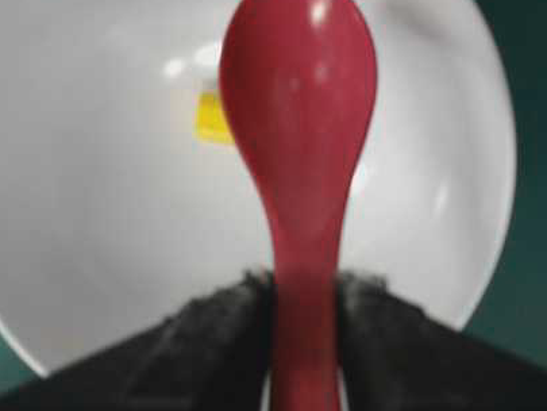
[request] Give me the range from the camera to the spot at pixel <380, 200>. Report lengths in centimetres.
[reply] I'd say 27.6 cm.
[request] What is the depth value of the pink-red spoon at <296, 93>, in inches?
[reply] Its depth is about 7.0 in.
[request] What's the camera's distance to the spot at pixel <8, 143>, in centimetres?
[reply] I'd estimate 26.0 cm.
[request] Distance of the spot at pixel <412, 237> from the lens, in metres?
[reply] 0.261 m.
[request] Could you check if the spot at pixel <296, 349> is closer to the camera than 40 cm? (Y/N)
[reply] Y.
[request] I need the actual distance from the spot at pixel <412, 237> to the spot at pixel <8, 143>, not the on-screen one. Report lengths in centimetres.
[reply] It comes to 12.1 cm.
